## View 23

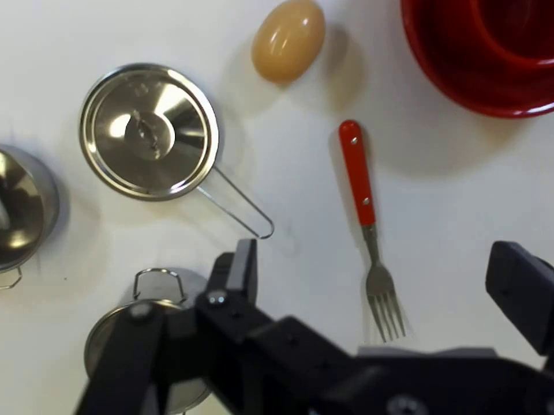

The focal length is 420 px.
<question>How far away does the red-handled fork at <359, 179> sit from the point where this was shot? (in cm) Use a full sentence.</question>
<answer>The distance between the camera and the red-handled fork at <359, 179> comes out to 33.2 centimeters.</answer>
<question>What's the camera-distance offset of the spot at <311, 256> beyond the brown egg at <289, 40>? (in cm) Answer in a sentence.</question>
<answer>The depth of the spot at <311, 256> exceeds that of the brown egg at <289, 40> by 8.1 centimeters.</answer>
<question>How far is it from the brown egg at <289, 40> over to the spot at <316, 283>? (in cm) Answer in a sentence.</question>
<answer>The distance from the brown egg at <289, 40> to the spot at <316, 283> is 19.8 centimeters.</answer>
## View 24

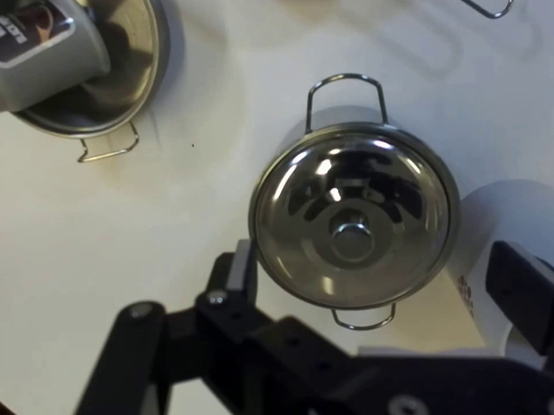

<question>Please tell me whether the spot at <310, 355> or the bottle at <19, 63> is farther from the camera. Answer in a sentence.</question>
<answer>In terms of distance to the camera, between the spot at <310, 355> and the bottle at <19, 63> the larger belongs to the bottle at <19, 63>.</answer>
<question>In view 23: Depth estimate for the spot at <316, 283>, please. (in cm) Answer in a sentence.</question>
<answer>The range from the camera to the spot at <316, 283> is 36.6 centimeters.</answer>
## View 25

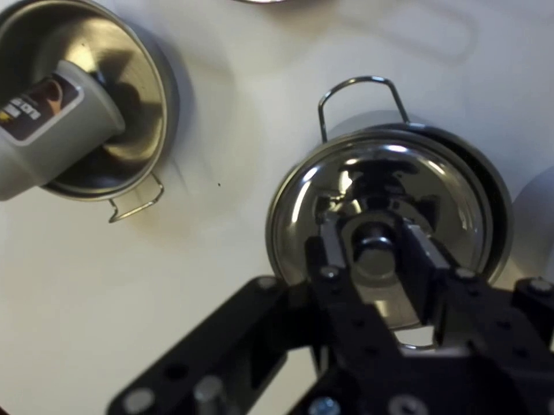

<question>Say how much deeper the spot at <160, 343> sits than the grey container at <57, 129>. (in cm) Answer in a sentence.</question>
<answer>In this image, the spot at <160, 343> is behind the grey container at <57, 129> by roughly 10.4 centimeters.</answer>
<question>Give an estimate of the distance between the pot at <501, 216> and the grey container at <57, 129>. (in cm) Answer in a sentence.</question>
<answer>distance from the pot at <501, 216> to the grey container at <57, 129> is roughly 20.6 centimeters</answer>
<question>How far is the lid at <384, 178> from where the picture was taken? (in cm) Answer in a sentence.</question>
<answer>From the lens, the lid at <384, 178> is about 17.6 centimeters away.</answer>
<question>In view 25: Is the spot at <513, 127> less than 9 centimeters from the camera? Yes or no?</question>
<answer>No.</answer>
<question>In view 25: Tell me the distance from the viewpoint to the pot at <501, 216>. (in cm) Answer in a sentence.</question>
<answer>Relative to the camera, the pot at <501, 216> sits at a depth of 17.9 centimeters.</answer>
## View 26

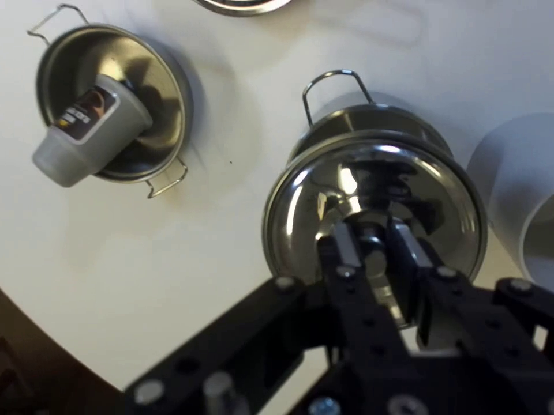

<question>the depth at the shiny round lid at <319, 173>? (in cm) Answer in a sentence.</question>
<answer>Measured from the camera, the shiny round lid at <319, 173> is 18.4 centimeters away.</answer>
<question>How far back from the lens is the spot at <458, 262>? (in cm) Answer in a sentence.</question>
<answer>The spot at <458, 262> appears at a camera distance of 18.7 centimeters.</answer>
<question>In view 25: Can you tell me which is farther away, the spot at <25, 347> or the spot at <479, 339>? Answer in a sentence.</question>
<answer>Between the spot at <25, 347> and the spot at <479, 339>, the object deeper in the scene is the spot at <25, 347>.</answer>
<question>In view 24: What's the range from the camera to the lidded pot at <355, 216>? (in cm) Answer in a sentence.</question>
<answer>In camera coordinates, the lidded pot at <355, 216> has a depth of 17.8 centimeters.</answer>
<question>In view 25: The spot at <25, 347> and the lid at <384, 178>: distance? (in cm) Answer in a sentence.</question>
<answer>Measured point to point, the spot at <25, 347> and the lid at <384, 178> are 30.6 centimeters apart.</answer>
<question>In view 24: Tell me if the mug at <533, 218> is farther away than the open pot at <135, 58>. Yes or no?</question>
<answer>No.</answer>
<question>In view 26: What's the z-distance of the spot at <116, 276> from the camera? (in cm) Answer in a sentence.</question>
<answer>As far as I can tell, the spot at <116, 276> is 38.4 centimeters from the camera.</answer>
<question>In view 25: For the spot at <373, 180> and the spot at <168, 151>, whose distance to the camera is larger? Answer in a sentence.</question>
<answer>Measured from the camera, the farther of the spot at <373, 180> and the spot at <168, 151> is the spot at <168, 151>.</answer>
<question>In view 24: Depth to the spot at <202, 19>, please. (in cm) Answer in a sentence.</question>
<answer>The spot at <202, 19> appears at a camera distance of 23.4 centimeters.</answer>
